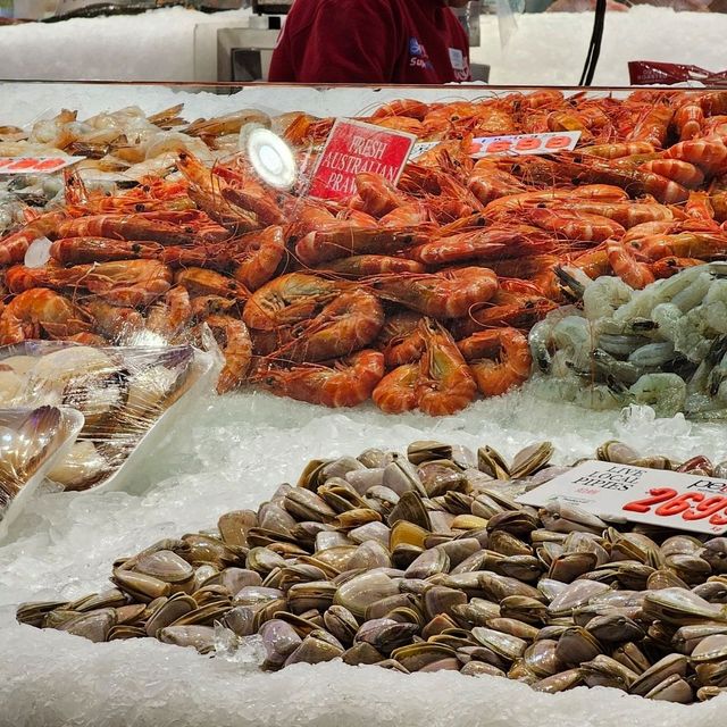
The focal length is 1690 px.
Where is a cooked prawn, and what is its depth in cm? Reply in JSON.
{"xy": [327, 379], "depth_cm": 159.9}
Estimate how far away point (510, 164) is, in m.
1.68
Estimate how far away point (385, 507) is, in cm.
134.5
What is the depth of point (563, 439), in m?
1.52
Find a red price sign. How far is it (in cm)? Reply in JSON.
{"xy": [358, 157], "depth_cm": 169.1}
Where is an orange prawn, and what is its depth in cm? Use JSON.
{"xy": [483, 245], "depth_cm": 160.8}
